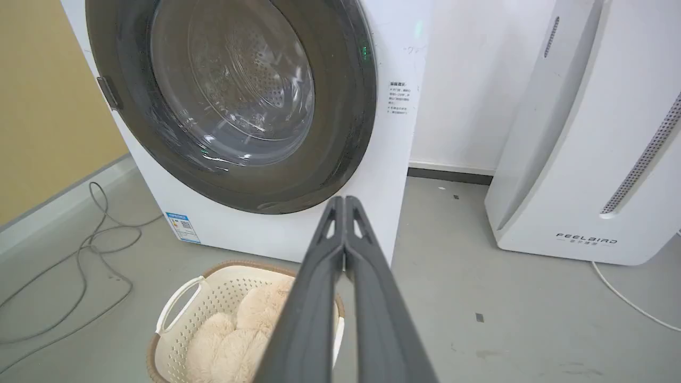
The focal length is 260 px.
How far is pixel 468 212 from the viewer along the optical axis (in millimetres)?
885

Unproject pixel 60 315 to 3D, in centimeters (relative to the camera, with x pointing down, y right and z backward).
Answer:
(31.1, -68.8, -61.2)

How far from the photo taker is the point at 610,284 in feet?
2.115

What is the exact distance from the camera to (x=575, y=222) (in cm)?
61.5

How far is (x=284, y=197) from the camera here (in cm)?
50.0

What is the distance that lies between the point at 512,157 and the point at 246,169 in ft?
2.194

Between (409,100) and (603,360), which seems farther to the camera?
(603,360)

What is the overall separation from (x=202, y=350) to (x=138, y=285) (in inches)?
14.58

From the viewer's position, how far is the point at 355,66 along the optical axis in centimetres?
32.9

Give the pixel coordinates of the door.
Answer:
(340, 107)

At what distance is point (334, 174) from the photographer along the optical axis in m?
0.437

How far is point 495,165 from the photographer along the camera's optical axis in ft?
3.063

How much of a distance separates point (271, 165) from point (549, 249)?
2.465ft

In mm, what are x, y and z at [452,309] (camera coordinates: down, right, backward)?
(285, 268, -616)

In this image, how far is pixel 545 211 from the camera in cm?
62.0

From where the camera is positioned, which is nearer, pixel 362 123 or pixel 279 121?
pixel 362 123

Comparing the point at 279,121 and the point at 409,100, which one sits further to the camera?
the point at 279,121

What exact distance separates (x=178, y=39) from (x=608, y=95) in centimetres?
75.1
